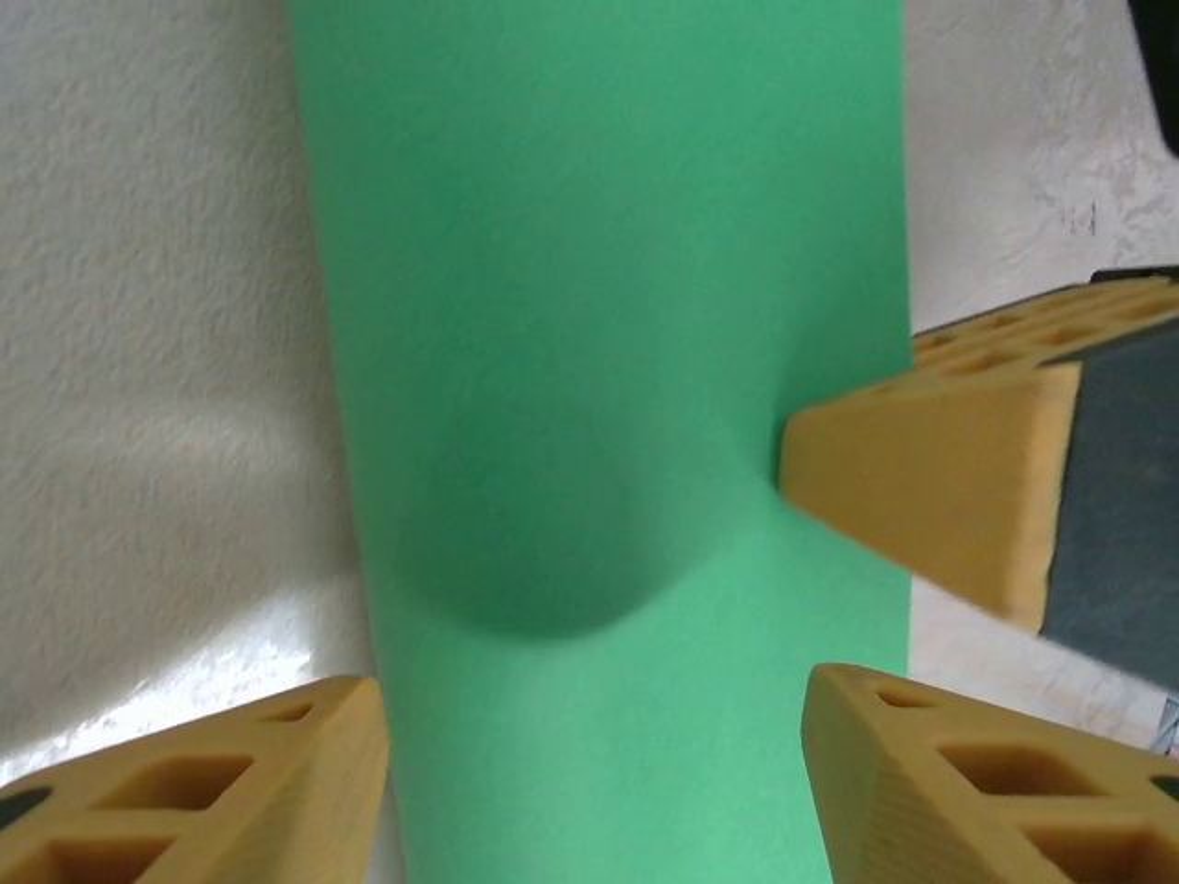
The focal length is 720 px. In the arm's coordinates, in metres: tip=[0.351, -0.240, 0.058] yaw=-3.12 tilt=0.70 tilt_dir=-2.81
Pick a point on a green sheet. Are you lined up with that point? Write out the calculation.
Green sheet: at (612, 220)
Where the gripper would land if lowered straight down: (544, 666)
Error right in the picture ~ 0.012 m
Error up in the picture ~ 0.060 m
Picture right, in the arm's axes = (cos(yaw), sin(yaw)) = (cos(-3.12), sin(-3.12)) = (-1.000, -0.022)
Picture up, in the arm's axes = (-sin(yaw), cos(yaw)) = (0.022, -1.000)
Move = error right * picture right + error up * picture up = 0.012 * (-1.000, -0.022) + 0.060 * (0.022, -1.000) = (-0.011, -0.060) m
New position = tip + move = (0.351, -0.240) + (-0.011, -0.060) = (0.340, -0.300) m
Distance to move = sqrt((-0.011)**2 + (-0.060)**2) = 0.061 m
Lined up (within 0.02 m)? 0.061 >= 0.02, so no
